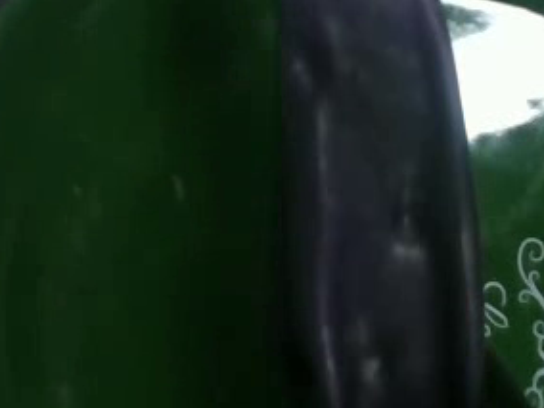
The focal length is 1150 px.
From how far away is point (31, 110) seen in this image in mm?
252

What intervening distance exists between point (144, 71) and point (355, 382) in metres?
0.12

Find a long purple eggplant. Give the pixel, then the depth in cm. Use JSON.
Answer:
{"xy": [366, 167], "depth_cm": 16.3}

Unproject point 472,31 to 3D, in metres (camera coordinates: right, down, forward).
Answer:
(0.046, -0.040, 0.275)

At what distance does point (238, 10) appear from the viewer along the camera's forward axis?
268mm

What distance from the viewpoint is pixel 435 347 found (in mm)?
159

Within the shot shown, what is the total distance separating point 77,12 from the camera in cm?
25.5

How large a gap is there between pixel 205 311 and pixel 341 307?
0.10m

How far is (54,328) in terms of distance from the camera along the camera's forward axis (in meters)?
0.25

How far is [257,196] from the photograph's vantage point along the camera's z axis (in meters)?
0.26

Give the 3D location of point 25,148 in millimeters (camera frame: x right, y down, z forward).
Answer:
(-54, -12, 252)

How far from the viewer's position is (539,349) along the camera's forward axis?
0.26 metres

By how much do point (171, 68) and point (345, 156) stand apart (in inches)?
4.31

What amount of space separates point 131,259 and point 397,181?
10.8 cm

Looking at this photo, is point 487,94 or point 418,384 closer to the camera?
point 418,384

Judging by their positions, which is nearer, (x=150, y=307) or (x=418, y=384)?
(x=418, y=384)

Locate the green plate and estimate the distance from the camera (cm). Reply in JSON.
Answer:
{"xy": [58, 318], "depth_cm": 25.2}

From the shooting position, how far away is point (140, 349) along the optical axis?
254 millimetres
